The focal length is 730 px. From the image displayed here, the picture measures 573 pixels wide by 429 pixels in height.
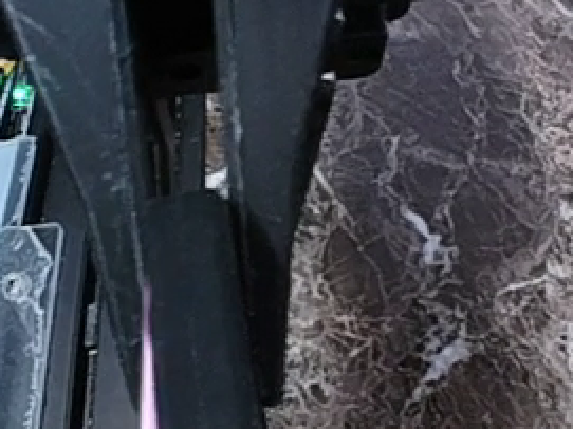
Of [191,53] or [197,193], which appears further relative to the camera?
[191,53]

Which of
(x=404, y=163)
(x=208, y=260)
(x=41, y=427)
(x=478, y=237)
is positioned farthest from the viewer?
(x=404, y=163)

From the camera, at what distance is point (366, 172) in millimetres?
283

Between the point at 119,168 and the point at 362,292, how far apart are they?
16.4 cm

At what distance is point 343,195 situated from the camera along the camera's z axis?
279mm

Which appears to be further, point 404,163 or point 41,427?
point 404,163

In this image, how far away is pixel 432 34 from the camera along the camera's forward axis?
0.321m

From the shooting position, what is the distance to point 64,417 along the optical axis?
24.0 centimetres

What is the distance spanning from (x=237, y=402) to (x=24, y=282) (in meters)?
0.215

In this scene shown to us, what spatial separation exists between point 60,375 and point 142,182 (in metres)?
0.171

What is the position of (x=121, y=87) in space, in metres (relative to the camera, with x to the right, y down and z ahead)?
(-0.024, -0.018, 0.102)

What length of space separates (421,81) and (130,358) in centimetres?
23.2

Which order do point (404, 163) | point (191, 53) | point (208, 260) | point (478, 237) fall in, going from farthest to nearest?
point (404, 163) > point (478, 237) > point (191, 53) > point (208, 260)

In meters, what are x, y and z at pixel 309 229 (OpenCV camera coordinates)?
(0.009, 0.006, 0.273)

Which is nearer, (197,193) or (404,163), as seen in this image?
(197,193)

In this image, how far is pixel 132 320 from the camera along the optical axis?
0.335 ft

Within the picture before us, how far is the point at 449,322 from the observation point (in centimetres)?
24.3

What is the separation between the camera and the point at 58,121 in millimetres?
102

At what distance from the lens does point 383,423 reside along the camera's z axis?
0.743 feet

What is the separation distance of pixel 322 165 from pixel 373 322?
2.80 inches

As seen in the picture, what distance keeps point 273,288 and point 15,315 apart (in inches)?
7.63

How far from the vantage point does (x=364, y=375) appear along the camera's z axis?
0.237 m

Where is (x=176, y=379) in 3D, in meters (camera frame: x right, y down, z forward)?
(-0.012, 0.019, 0.082)
